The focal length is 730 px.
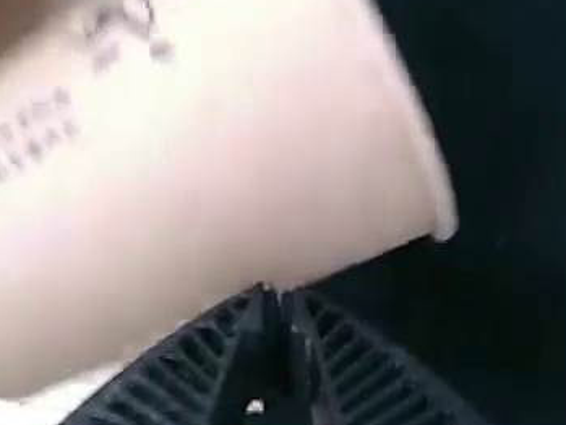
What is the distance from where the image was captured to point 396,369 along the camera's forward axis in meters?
0.109

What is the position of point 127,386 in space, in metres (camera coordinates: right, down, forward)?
(-0.022, 0.025, 0.106)

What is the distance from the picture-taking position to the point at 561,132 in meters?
0.175

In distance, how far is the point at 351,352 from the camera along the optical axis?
11.3 centimetres

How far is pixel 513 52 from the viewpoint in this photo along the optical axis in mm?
179

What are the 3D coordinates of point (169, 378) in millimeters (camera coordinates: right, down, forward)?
(-16, 24, 107)

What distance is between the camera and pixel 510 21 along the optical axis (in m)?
0.180

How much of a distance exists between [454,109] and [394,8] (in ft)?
0.098

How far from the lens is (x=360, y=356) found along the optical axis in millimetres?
112

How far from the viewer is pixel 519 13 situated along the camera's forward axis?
0.180 meters

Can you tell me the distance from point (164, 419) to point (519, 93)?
121 mm

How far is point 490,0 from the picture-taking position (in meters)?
0.181
